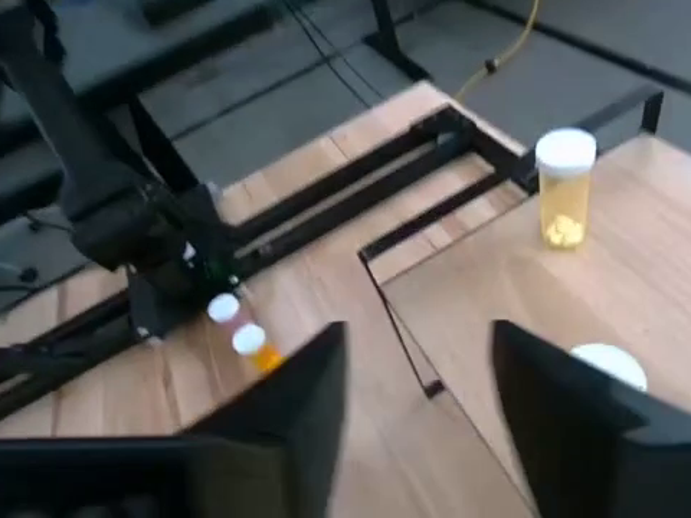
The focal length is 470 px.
the surface at (495, 108) rearward offset from the surface at (550, 481)	6.2 feet
more remote of the surface at (284, 173) and the surface at (212, 95)	The surface at (212, 95)
camera-nearest of the yellow bottle @ (565, 187) and the surface at (373, 52)	The yellow bottle @ (565, 187)
the surface at (524, 105) distance from the yellow bottle @ (565, 187)	6.3 feet
